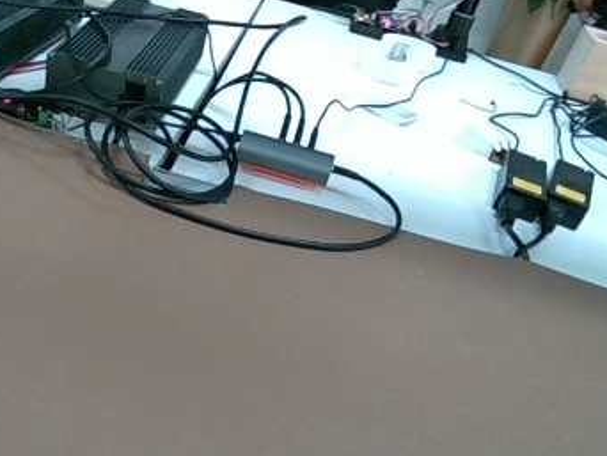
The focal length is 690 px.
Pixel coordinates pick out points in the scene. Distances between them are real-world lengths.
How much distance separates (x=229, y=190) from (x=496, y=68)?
744 millimetres

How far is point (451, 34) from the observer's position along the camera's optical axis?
1209mm

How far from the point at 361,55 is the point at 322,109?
0.617ft

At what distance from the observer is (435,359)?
51.5cm

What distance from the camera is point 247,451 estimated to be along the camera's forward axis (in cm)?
39.4

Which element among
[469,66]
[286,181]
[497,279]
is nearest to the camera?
[497,279]

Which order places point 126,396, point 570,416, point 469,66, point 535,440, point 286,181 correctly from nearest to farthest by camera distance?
point 126,396 < point 535,440 < point 570,416 < point 286,181 < point 469,66

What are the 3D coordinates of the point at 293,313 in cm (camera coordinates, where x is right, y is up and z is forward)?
(-0.8, -6.4, 51.4)

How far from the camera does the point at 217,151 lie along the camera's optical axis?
2.246 feet

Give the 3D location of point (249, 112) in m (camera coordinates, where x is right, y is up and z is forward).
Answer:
(-0.064, 0.131, 0.802)

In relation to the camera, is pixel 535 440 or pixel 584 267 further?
pixel 584 267

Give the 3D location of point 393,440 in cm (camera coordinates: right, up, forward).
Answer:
(5.6, -13.5, 43.6)

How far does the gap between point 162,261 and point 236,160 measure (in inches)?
6.70

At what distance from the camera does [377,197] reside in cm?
71.4

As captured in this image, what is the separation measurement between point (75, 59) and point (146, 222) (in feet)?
0.700

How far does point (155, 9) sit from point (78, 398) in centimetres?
57.8

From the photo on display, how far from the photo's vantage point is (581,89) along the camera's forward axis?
117.5cm

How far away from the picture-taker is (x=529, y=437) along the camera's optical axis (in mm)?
475

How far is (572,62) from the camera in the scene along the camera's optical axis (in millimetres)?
1203

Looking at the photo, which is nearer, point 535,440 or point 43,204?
point 535,440

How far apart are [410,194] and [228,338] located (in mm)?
341

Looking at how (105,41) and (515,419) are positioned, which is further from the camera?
(105,41)

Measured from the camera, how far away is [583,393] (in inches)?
20.97
